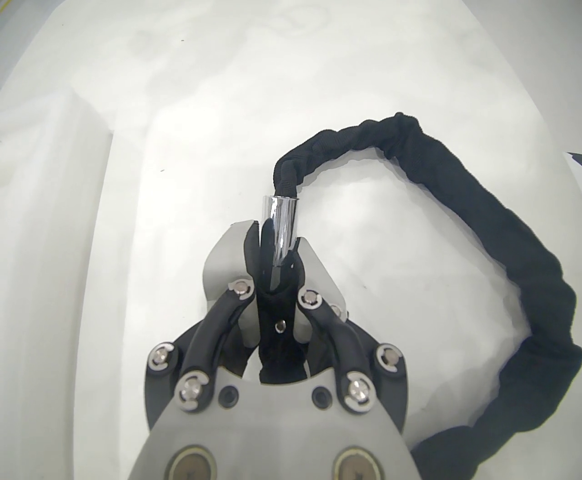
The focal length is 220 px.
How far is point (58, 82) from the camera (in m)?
0.224
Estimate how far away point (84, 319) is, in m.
0.139
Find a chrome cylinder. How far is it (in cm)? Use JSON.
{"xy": [279, 210], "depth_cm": 12.1}
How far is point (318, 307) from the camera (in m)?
0.087
